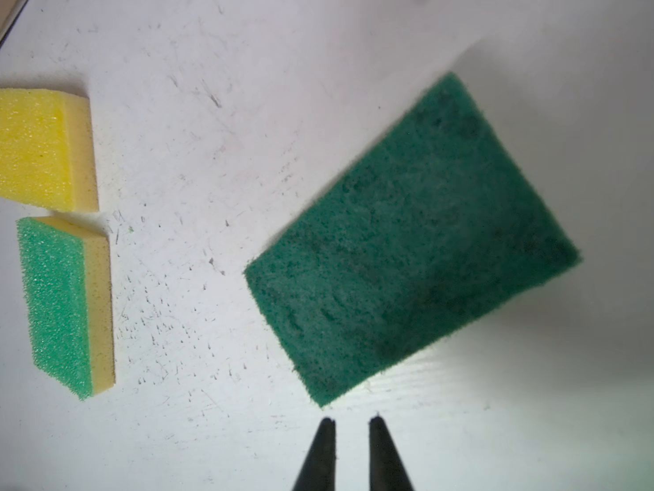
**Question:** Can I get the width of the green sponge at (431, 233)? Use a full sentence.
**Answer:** The green sponge at (431, 233) has a width of 6.7 cm.

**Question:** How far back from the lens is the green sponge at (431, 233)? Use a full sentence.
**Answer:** From the lens, the green sponge at (431, 233) is about 10.3 cm away.

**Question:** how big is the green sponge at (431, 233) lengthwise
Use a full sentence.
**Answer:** At its longest, the green sponge at (431, 233) measures roughly 11.2 cm.

